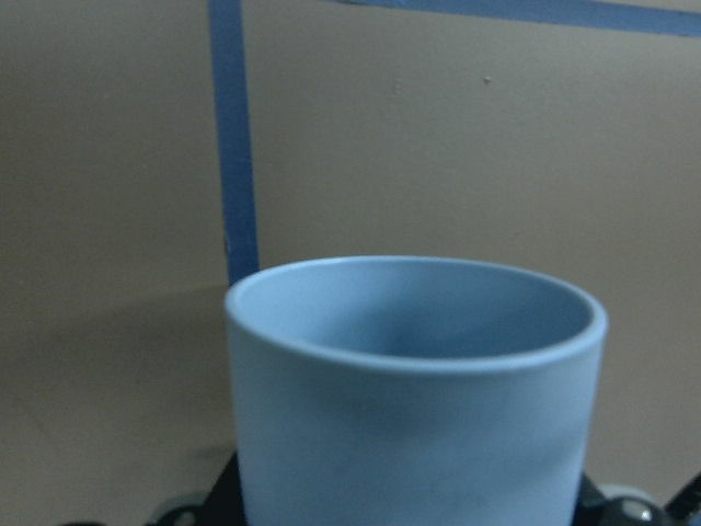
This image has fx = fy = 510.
**depth of the spot at pixel 307,42
A) 0.398 meters B) 0.256 meters C) 0.620 meters D) 0.164 meters**
D

**distance from the spot at pixel 631,194 to the spot at pixel 374,195?
A) 0.057 meters B) 0.122 meters**
B

**How far away does the spot at pixel 416,490 sit from the point where this was shot?
A) 0.026 meters B) 0.171 meters C) 0.049 meters D) 0.091 meters**
D

**How far apart are the spot at pixel 307,42 and the spot at pixel 416,490 in real space, point to point?
A) 0.137 meters B) 0.055 meters C) 0.086 meters D) 0.034 meters**
A

